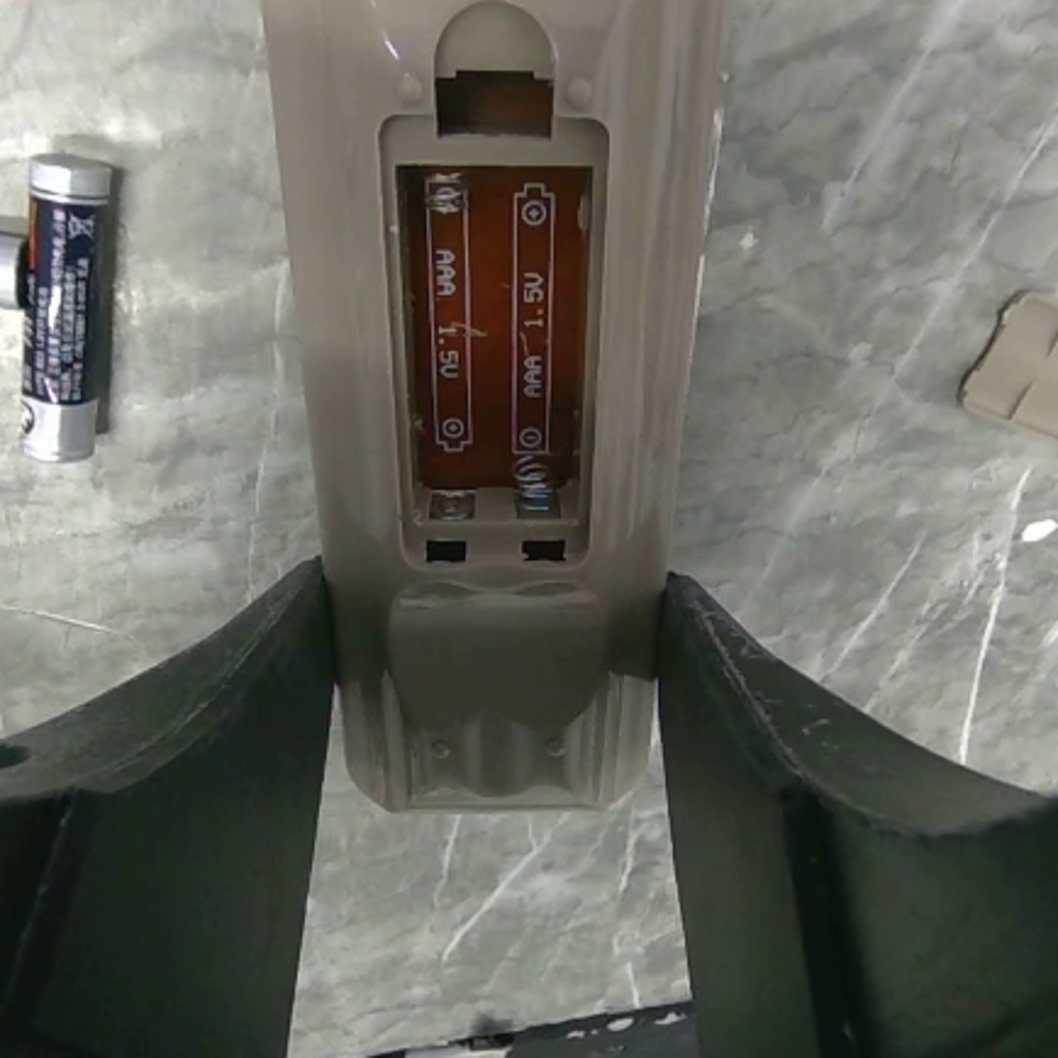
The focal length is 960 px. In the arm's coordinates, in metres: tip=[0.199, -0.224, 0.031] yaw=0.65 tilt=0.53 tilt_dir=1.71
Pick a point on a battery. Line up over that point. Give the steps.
Battery: pixel (69, 186)
Going straight down, the gripper lands at: (507, 592)
Gap right in the picture: about -0.055 m
Gap up in the picture: about 0.060 m
Picture right, in the arm's axes = (cos(yaw), sin(yaw)) = (cos(0.65), sin(0.65)) = (0.796, 0.605)
Picture up, in the arm's axes = (-sin(yaw), cos(yaw)) = (-0.605, 0.796)
Move = gap right * picture right + gap up * picture up = -0.055 * (0.796, 0.605) + 0.060 * (-0.605, 0.796) = (-0.080, 0.014) m
New position = tip + move = (0.199, -0.224) + (-0.080, 0.014) = (0.119, -0.210) m
Length of the move = sqrt((-0.080)^2 + 0.014^2) = 0.081 m
Lined up to begin with (within 0.02 m)? 0.081 >= 0.02, so no
